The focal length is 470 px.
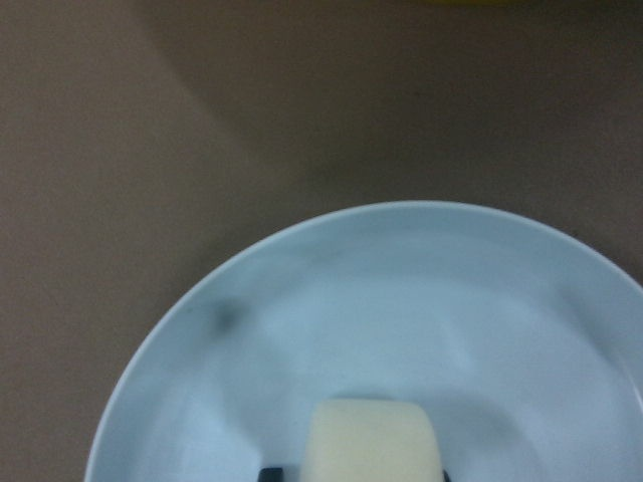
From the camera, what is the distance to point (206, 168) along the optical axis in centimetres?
14.6

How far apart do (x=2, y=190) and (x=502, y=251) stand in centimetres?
15.2

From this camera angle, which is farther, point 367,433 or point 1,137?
point 1,137

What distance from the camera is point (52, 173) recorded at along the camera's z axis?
0.472 feet

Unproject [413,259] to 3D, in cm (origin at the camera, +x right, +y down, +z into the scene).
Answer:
(2.7, 0.5, 14.0)

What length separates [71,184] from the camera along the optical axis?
0.144 metres

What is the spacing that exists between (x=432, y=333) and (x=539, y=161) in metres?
0.065

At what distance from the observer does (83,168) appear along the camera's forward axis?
144mm

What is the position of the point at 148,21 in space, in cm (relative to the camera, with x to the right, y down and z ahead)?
(-5.3, -6.8, 14.4)

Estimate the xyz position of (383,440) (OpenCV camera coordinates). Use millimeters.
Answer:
(16, 51, 120)

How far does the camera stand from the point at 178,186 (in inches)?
5.72

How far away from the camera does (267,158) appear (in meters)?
0.146

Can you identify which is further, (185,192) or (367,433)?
(185,192)

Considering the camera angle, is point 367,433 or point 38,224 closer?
point 367,433

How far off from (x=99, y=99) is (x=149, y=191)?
3.2 centimetres

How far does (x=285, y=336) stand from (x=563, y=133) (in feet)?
0.358

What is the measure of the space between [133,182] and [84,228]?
0.068ft

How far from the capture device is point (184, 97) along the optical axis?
14.5 centimetres

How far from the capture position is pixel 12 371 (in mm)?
145

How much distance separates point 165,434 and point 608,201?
6.15 inches

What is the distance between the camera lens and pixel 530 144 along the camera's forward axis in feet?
0.488
